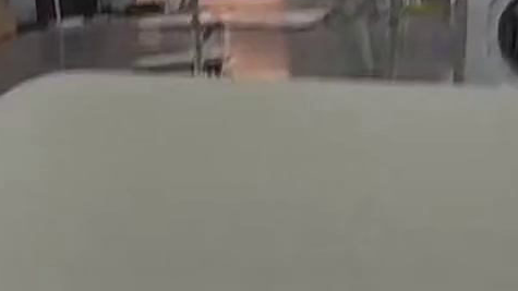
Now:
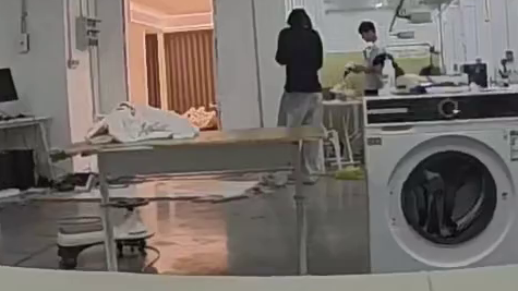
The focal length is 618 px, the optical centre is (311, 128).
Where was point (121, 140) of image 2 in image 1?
out of view
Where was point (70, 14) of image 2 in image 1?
out of view
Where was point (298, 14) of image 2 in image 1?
out of view
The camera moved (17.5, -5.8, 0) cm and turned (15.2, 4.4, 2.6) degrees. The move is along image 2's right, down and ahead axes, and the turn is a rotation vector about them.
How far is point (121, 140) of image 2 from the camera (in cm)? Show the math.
In image 1: out of view, so can't triangulate
Estimated depth ≈ 219.8 cm
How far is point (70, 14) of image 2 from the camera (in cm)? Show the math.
In image 1: out of view, so can't triangulate
Estimated depth ≈ 662.4 cm
